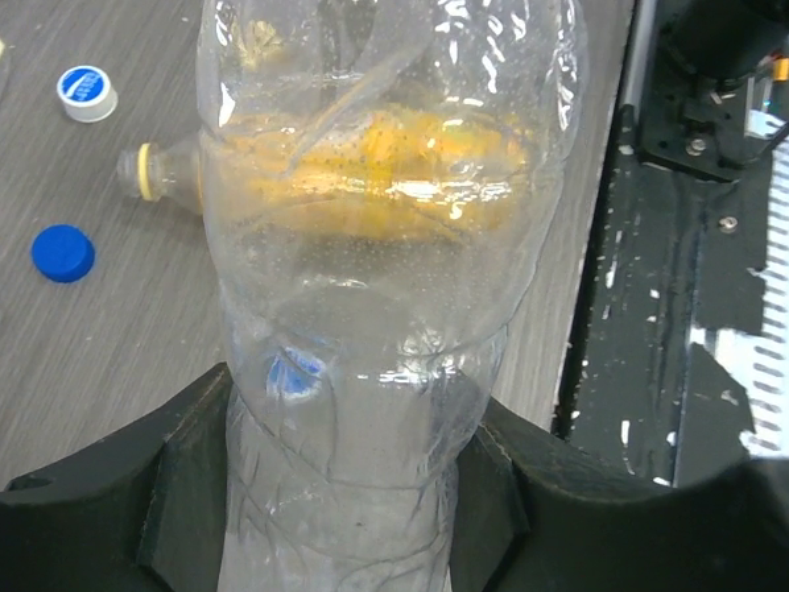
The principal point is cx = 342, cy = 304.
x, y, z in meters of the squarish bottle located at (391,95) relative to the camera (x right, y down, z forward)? (0.006, -0.027, 0.074)
